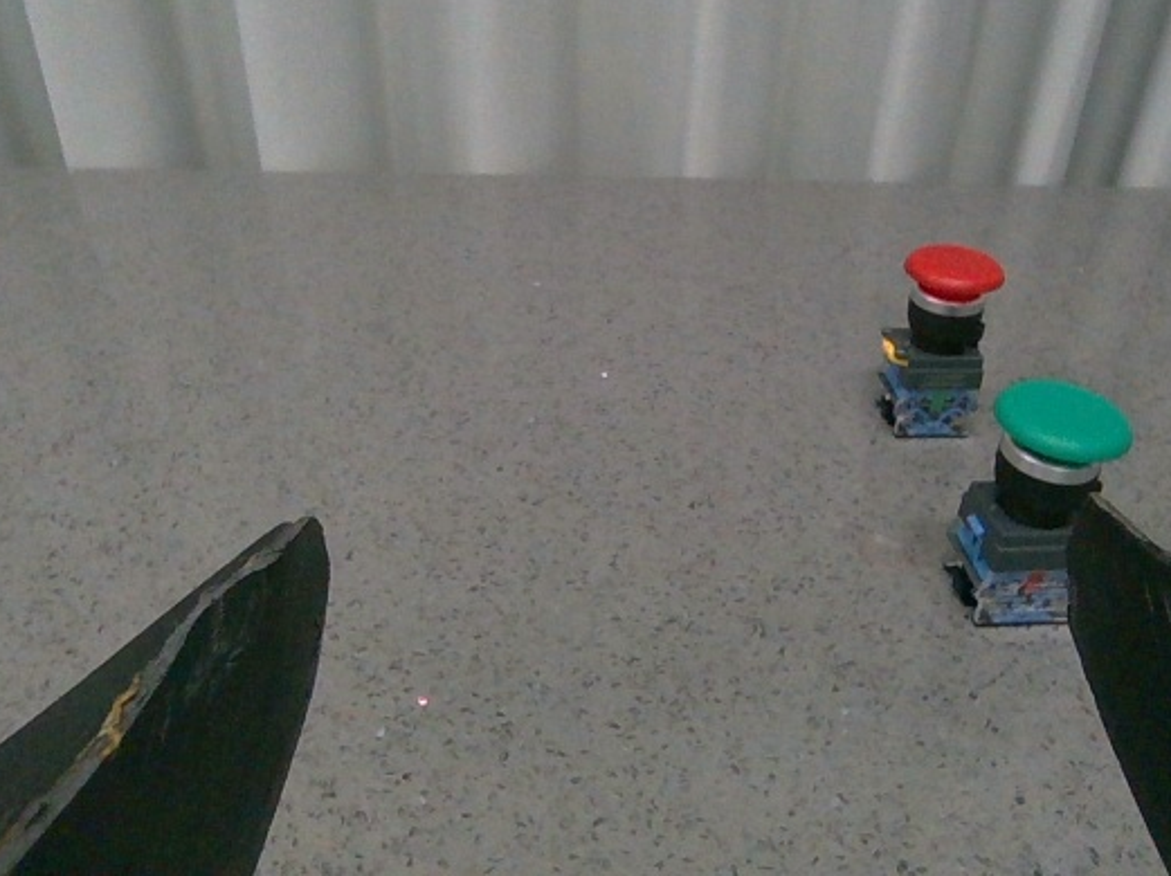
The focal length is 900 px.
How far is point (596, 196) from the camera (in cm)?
64.6
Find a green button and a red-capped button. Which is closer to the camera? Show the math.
Green button: pixel (1066, 425), depth ~ 26.6 cm
Red-capped button: pixel (951, 270), depth ~ 35.5 cm
Compare the depths: 26.6 < 35.5
Closer to the camera: green button
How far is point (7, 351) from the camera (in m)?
0.438
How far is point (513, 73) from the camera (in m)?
0.643
